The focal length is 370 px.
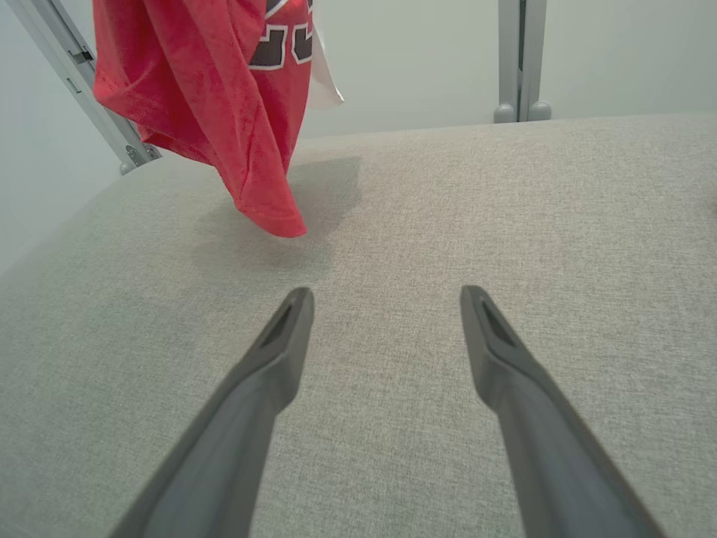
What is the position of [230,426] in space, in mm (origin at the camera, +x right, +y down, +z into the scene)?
(-23, 28, 67)

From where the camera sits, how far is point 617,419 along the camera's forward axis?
177 millimetres

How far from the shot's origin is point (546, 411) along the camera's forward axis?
2.77 inches

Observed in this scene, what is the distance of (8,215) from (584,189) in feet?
3.366

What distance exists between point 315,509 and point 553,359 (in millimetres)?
152

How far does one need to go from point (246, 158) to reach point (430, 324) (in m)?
0.157

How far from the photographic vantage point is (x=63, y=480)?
0.830ft

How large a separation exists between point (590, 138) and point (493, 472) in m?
0.327

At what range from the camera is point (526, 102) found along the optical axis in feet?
2.351

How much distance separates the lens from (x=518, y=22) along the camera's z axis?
62.9 cm

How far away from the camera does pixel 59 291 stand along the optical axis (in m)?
0.389

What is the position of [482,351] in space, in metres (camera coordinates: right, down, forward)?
(0.029, 0.019, 0.087)

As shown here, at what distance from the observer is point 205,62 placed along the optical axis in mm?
203

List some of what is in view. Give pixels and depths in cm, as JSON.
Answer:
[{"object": "garment", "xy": [222, 96], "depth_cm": 21.2}, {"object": "metal post", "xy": [530, 59], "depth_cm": 66.1}]

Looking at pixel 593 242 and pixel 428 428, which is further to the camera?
pixel 593 242

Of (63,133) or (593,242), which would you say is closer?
(593,242)

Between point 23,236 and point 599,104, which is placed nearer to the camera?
point 599,104

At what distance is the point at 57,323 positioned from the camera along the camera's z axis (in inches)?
13.87
